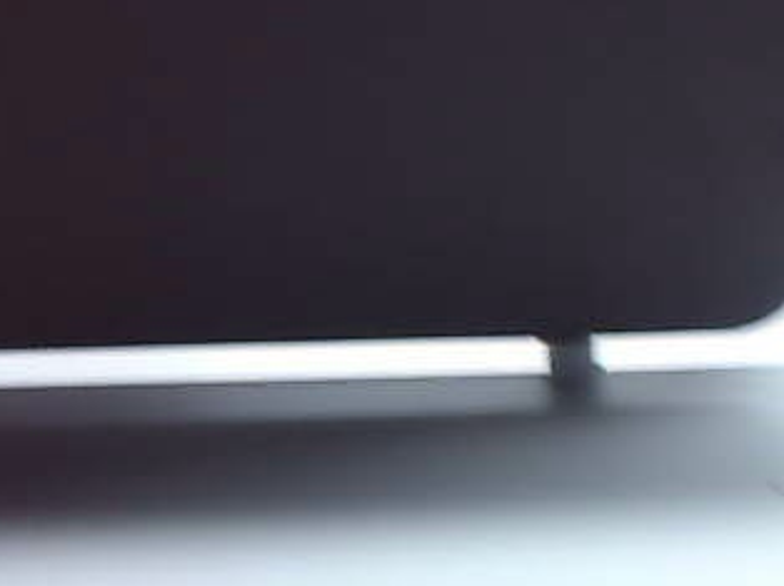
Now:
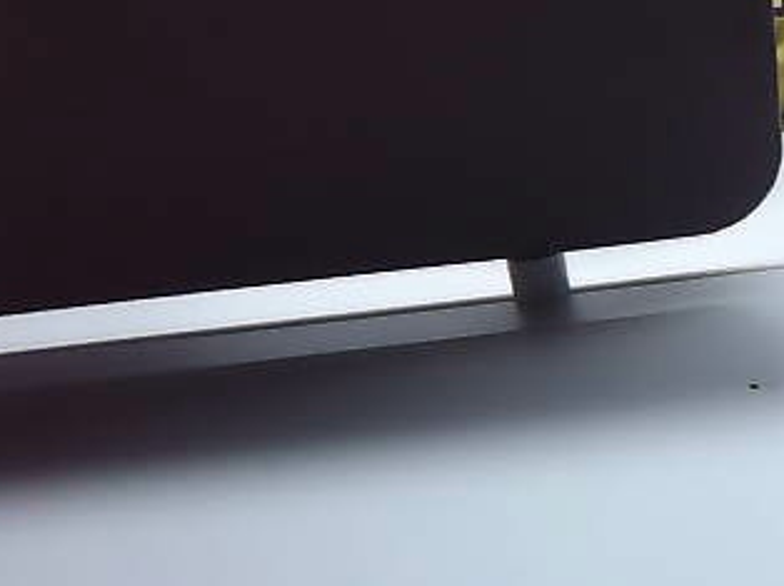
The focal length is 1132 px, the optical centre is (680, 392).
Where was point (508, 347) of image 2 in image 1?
[533, 427]
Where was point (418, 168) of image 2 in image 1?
[467, 251]
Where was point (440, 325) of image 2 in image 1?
[469, 396]
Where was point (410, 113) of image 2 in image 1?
[466, 200]
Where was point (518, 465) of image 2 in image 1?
[552, 551]
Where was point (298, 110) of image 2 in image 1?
[359, 189]
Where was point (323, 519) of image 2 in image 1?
out of view
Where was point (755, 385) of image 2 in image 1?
[775, 488]
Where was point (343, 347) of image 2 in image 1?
[375, 411]
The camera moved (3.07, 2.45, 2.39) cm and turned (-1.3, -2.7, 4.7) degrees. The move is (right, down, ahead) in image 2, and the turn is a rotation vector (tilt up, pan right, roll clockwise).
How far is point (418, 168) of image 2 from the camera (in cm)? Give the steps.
In image 1: (467, 251)
Lens distortion: small
Corrected for the turn = (467, 251) rotated by (1.3, 2.7, -4.7) degrees = (509, 242)
Parallax in x = 509 − 418 = 91 px
Pixels from centre = 509 − 680 = -171 px
Depth = (focal length × move right − pixels from centre × move ahead) / parallax = (1132 × 3.07 − (-171) × 2.39) / 91 = (3475.24 − (-408.69)) / 91 = 3883.93 / 91 = 42.7 cm
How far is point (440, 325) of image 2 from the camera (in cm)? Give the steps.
In image 1: (469, 396)
Lens distortion: small
Corrected for the turn = (469, 396) rotated by (1.3, 2.7, -4.7) degrees = (524, 385)
Parallax in x = 524 − 440 = 84 px
Pixels from centre = 524 − 680 = -156 px
Depth = (focal length × move right − pixels from centre × move ahead) / parallax = (1132 × 3.07 − (-156) × 2.39) / 84 = (3475.24 − (-372.84)) / 84 = 3848.08 / 84 = 45.8 cm
